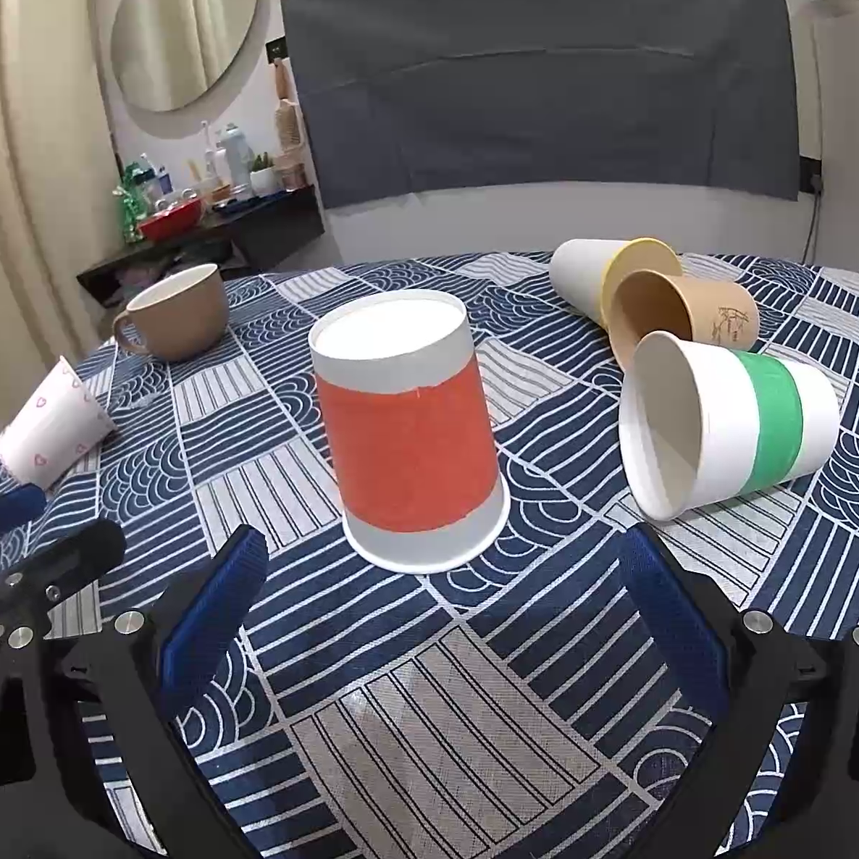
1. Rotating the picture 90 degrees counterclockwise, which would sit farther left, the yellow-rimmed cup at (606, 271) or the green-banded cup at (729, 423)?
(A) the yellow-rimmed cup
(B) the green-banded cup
A
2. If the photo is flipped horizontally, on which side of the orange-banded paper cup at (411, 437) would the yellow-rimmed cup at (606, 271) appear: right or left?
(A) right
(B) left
B
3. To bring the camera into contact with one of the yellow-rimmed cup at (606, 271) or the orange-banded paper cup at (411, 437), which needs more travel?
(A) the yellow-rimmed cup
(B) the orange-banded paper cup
A
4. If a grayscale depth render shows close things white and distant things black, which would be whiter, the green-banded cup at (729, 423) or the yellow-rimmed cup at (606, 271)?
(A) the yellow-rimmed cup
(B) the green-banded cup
B
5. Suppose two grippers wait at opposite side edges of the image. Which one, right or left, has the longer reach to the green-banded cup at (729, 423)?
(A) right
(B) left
B
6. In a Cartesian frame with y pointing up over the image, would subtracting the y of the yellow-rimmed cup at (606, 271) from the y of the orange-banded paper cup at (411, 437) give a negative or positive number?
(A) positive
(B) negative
B
